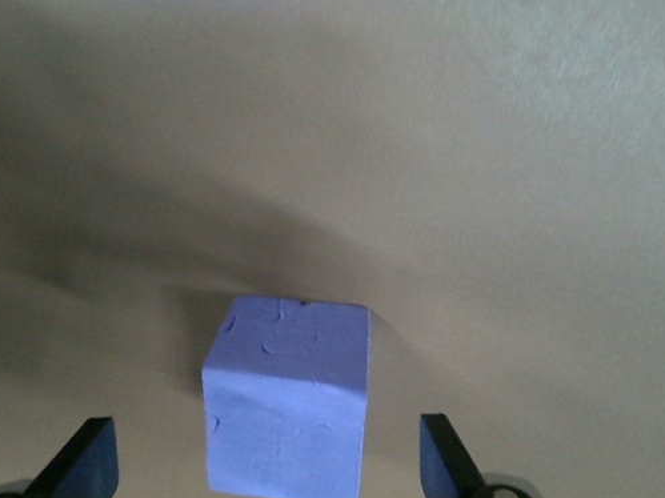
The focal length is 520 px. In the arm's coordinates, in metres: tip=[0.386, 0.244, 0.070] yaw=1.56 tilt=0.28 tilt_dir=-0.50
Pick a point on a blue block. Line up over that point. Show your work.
Blue block: at (287, 364)
Going straight down, the gripper lands at: (278, 387)
Error right in the image: about 0.001 m
Error up in the image: about 0.003 m
Image right, in the arm's axes = (cos(yaw), sin(yaw)) = (cos(1.56), sin(1.56)) = (0.011, 1.000)
Image up, in the arm's axes = (-sin(yaw), cos(yaw)) = (-1.000, 0.011)
Move = error right * image right + error up * image up = 0.001 * (0.011, 1.000) + 0.003 * (-1.000, 0.011) = (-0.003, 0.001) m
Goal = tip + move = (0.386, 0.244) + (-0.003, 0.001) = (0.383, 0.245) m
Distance to move = sqrt((-0.003)^2 + 0.001^2) = 0.003 m
Lined up before the move (within 0.02 m)? 0.003 < 0.02, so yes
